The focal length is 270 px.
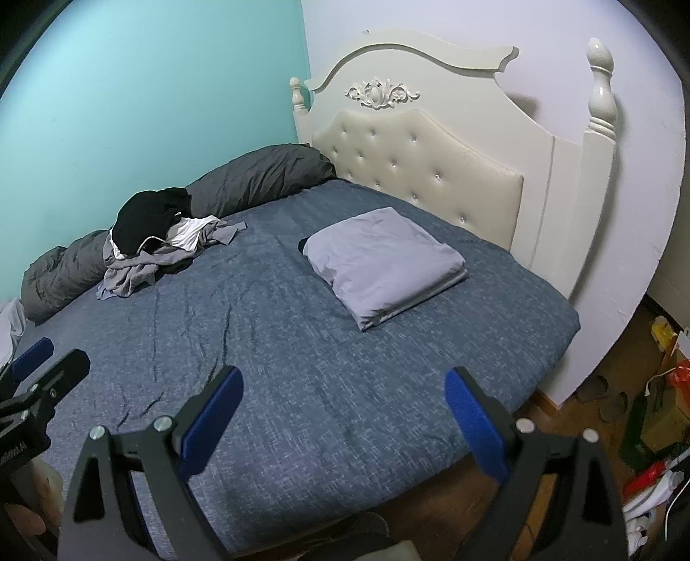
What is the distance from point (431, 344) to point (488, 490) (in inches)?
25.57

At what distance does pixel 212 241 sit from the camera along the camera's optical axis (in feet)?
2.92

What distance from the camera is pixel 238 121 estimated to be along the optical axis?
1107 millimetres

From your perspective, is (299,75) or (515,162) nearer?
(515,162)

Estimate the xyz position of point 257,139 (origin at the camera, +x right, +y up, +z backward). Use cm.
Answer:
(-47.3, 86.7, -122.0)

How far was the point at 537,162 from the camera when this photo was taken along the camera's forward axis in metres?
0.40

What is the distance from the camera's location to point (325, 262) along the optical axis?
0.64 meters

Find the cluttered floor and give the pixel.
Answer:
(655, 388)

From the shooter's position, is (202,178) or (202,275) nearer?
(202,275)

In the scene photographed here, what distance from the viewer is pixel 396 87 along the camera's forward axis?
611 millimetres

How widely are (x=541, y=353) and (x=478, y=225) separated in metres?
0.38

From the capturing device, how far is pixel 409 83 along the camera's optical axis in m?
0.56

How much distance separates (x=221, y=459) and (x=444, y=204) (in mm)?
812

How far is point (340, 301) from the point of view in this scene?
0.58m

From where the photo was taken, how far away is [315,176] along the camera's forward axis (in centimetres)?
109.4

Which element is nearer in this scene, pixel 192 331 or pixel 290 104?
pixel 192 331

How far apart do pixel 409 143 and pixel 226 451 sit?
2.928ft

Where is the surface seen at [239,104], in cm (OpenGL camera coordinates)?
(-54.9, 101.9, -105.2)
